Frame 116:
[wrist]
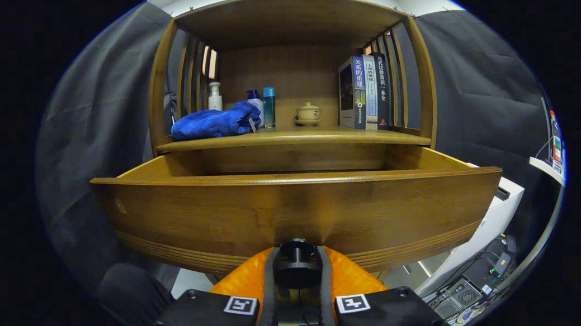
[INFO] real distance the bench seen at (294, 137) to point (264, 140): 1.9 in
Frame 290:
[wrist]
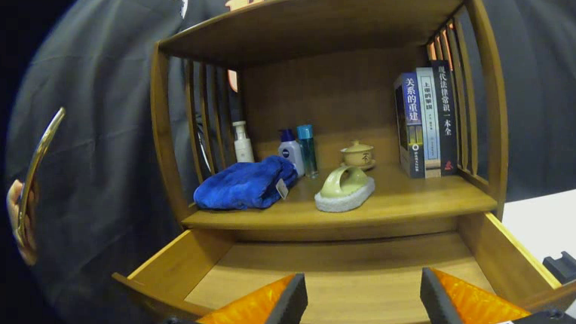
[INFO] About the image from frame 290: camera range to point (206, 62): 22.6 in
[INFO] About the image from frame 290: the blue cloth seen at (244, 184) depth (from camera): 17.3 in
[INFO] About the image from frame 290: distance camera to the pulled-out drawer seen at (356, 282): 13.4 in
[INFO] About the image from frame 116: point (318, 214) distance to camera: 5.3 in
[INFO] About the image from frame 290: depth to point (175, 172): 17.7 in
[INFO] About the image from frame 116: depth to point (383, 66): 16.0 in
